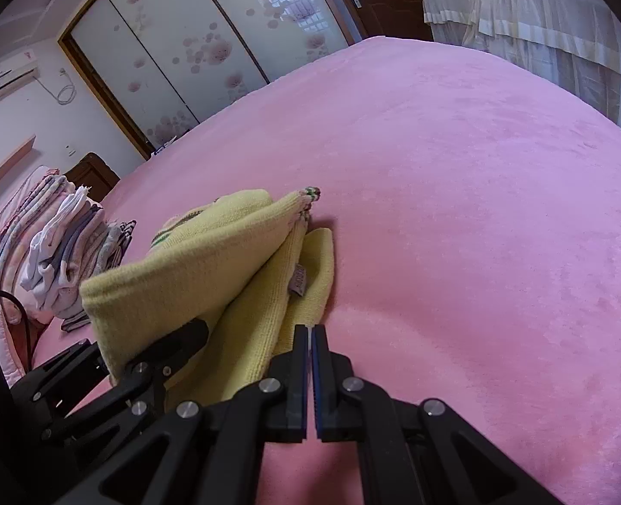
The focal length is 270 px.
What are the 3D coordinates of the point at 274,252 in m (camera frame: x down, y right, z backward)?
(0.000, -0.024, -0.178)

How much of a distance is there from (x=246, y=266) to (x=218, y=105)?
2.259m

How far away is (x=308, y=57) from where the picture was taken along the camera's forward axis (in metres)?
1.625

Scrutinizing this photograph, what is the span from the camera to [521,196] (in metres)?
0.148

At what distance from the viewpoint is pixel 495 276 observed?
0.129m

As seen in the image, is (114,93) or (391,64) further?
(114,93)

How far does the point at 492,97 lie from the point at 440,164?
181 millimetres

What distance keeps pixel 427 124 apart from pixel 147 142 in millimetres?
2676

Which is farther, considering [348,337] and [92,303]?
[348,337]

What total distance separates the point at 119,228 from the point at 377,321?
0.608 meters

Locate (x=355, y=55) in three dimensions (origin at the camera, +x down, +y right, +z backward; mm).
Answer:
(-732, 166, -773)

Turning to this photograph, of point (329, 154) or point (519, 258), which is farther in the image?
point (329, 154)

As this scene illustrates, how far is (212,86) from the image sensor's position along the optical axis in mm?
1752

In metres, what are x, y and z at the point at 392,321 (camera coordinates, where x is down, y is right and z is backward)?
(0.040, 0.048, -0.147)

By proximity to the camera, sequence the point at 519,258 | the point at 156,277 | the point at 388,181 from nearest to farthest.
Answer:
the point at 156,277 → the point at 519,258 → the point at 388,181

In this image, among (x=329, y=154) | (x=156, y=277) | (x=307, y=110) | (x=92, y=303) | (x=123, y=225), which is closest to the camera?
(x=92, y=303)

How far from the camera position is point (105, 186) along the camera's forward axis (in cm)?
150.2

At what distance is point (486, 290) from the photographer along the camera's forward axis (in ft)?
0.420

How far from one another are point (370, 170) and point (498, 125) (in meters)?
0.157

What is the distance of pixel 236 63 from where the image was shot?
64.02 inches

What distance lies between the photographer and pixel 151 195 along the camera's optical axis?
720 mm

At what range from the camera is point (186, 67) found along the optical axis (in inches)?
62.74

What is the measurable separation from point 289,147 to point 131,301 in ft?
1.121
